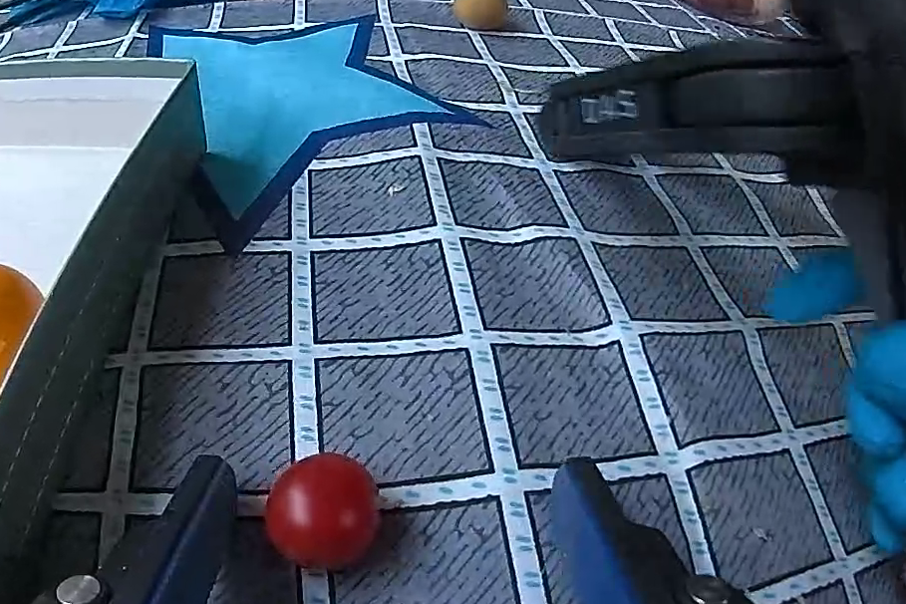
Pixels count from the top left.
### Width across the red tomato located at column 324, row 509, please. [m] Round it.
0.02 m

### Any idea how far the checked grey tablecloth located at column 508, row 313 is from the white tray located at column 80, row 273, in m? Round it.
0.11 m

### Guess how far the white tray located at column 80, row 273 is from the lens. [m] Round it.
0.12 m

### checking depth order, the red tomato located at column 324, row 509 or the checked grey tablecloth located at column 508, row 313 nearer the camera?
the red tomato

